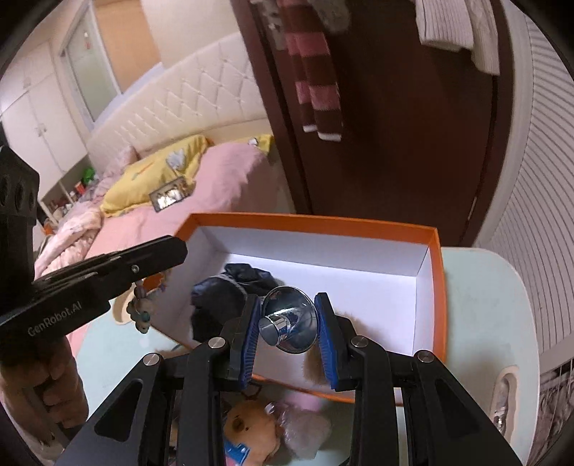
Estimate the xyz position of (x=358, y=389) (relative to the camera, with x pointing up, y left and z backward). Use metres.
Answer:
(-0.050, -0.025, -0.061)

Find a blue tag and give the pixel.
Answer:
(238,453)

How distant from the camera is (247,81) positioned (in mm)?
577

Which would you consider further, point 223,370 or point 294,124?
point 294,124

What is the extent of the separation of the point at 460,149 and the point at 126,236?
1127 mm

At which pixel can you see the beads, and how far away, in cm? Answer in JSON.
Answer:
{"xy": [142, 310], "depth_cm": 12.0}

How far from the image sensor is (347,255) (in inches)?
7.69

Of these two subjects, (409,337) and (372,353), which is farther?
(409,337)

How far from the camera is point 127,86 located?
0.68m

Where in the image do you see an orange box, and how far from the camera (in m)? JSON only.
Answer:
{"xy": [316, 222], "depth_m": 0.180}

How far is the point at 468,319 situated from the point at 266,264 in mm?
222

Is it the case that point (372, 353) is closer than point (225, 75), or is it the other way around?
point (372, 353)

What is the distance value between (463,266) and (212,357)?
0.25 m

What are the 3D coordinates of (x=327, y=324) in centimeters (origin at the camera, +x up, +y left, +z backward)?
(-3.6, -1.9, -9.4)

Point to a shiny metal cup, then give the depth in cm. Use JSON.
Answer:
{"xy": [289, 323], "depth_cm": 10.7}

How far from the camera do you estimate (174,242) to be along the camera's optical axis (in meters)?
0.13

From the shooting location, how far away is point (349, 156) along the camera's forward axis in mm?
683

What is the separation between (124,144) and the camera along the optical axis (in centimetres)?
102.3

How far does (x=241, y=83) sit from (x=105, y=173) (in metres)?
1.35

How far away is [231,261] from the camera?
0.26 metres

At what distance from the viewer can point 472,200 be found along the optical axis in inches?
22.37
